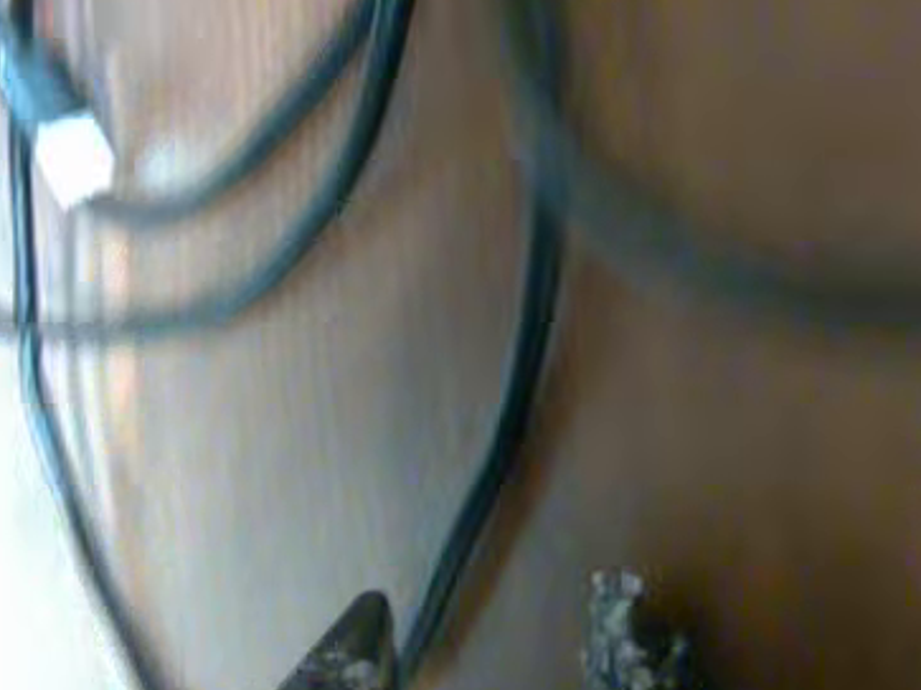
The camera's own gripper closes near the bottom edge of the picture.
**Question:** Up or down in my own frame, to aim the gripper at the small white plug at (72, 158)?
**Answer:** up

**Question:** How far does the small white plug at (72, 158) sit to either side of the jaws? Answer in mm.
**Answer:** 101 left

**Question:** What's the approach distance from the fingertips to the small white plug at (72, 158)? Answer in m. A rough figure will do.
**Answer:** 0.13

